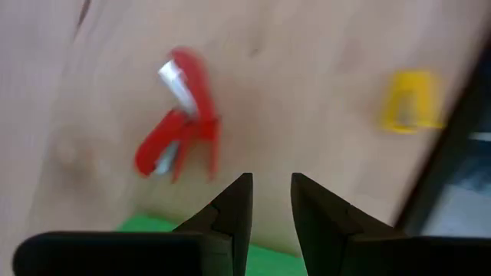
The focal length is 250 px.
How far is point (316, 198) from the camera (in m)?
0.08
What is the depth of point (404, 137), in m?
0.18
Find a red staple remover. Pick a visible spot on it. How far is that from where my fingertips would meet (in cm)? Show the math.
Where the fingertips would meet: at (270, 183), depth ~ 11.0 cm
Red staple remover: at (182, 115), depth ~ 14.7 cm
Ahead = object depth - fingertip depth = 14.7 - 11.0 = 3.7 cm
Right of the fingertips ~ -4.9 cm
Down from the fingertips ~ -3.4 cm
Total distance = sqrt(ahead**2 + right**2 + down**2) = sqrt(3.7**2 + (-4.9)**2 + (-3.4)**2) = 7.0 cm
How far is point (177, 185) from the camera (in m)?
0.16
